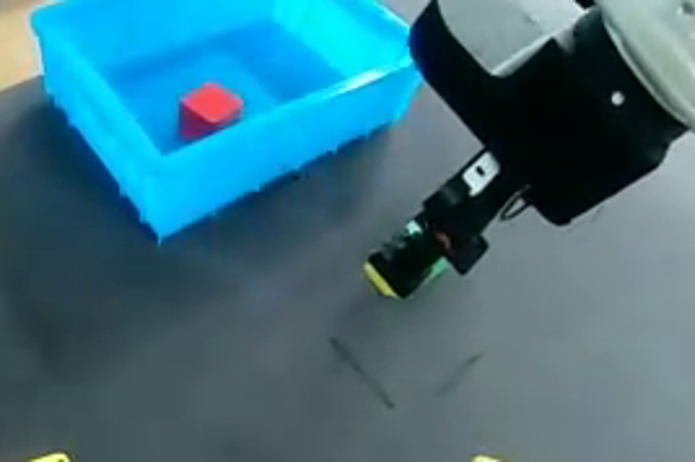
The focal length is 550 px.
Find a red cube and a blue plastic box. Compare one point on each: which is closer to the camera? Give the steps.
Red cube: at (211, 105), depth ~ 33.1 cm
Blue plastic box: at (258, 22), depth ~ 43.9 cm
Compare the depths: 33.1 < 43.9
Closer: red cube
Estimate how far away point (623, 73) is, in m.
0.153
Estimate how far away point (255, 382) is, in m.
0.277
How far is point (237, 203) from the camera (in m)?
0.336
